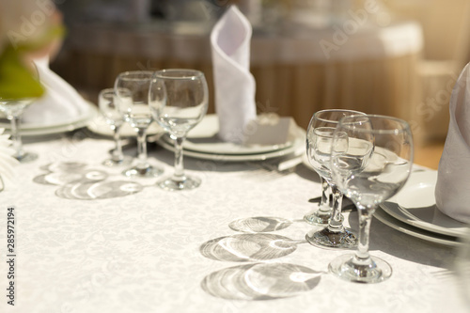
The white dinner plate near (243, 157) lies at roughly 122.9 cm from the camera.
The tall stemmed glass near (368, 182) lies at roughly 87.6 cm from the camera.
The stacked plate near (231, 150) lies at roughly 123.7 cm from the camera.
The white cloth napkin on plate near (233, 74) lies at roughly 129.2 cm from the camera.
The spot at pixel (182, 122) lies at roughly 112.3 cm from the camera.
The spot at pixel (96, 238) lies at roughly 97.7 cm from the camera.
